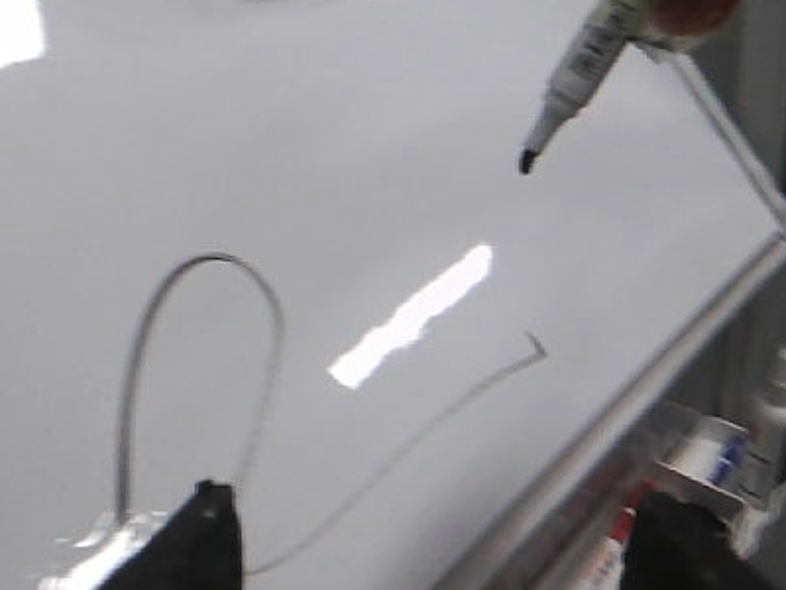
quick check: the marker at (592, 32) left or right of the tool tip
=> Right.
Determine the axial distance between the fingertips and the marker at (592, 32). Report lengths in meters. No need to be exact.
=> About 0.19 m along the axis.
